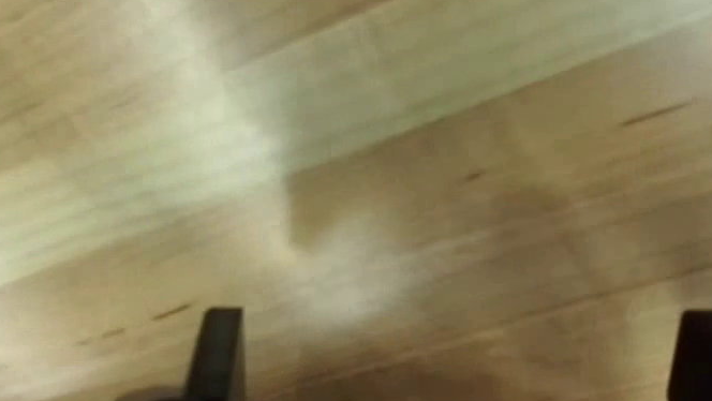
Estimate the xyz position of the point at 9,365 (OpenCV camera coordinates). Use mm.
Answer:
(-97, 46, 213)

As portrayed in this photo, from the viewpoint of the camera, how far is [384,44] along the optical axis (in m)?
0.17

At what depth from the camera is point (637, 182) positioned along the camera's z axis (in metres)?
0.17

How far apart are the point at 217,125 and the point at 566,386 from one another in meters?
0.10

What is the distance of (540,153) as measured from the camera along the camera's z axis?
0.560 feet

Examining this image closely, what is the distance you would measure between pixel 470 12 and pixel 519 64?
0.01m

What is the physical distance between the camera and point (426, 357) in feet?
0.63

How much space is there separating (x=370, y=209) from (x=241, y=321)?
0.156ft

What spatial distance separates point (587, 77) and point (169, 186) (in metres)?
0.10

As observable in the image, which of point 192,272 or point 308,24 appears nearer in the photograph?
point 308,24

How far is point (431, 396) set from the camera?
0.20 meters

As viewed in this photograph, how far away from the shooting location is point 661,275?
17.7 cm

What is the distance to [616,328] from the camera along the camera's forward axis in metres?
0.18

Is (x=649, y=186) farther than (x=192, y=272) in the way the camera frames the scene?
No

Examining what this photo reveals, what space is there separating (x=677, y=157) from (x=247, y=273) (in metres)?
0.10

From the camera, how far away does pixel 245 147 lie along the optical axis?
180mm

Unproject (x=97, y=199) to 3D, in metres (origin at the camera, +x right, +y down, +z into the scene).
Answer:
(-0.064, 0.000, 0.190)

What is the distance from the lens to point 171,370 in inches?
8.09

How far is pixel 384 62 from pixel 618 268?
0.07 metres

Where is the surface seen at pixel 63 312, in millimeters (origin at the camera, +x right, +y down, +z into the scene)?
(-78, 30, 204)
